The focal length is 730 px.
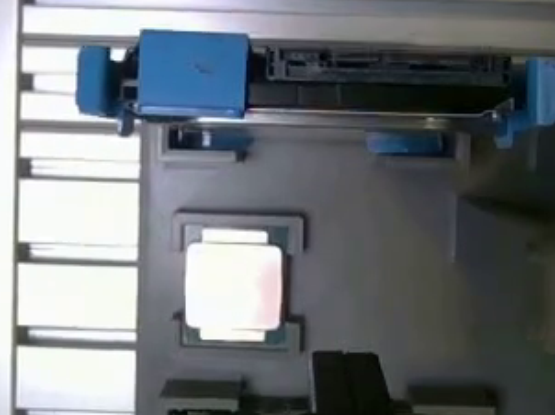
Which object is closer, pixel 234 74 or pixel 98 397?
pixel 234 74

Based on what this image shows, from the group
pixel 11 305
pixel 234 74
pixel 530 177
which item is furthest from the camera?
pixel 11 305

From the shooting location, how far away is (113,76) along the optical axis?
0.580 ft

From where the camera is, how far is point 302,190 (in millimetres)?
327

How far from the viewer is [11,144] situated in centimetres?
33.8

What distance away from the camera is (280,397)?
0.34 metres

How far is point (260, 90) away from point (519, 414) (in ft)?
0.75

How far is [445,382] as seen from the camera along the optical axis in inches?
13.12

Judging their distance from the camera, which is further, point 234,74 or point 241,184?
point 241,184

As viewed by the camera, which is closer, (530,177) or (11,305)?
(530,177)

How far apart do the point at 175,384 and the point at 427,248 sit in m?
0.13

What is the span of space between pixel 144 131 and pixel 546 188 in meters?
0.18

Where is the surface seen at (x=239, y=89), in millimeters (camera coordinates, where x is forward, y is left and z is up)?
(173, 9, 29)

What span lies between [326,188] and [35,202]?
13.6 centimetres

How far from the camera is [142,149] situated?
1.078 ft

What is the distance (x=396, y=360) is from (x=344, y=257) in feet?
0.17

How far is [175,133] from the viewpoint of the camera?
1.009ft

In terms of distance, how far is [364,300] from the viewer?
33.1 centimetres

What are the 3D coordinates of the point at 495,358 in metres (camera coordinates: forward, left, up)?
(0.331, -0.099, -0.068)

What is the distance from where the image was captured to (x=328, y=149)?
32.5 cm

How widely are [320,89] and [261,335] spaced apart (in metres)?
0.17

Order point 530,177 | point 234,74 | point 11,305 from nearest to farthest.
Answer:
point 234,74, point 530,177, point 11,305

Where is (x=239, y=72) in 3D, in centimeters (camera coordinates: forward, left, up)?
(17.3, 0.9, 3.3)
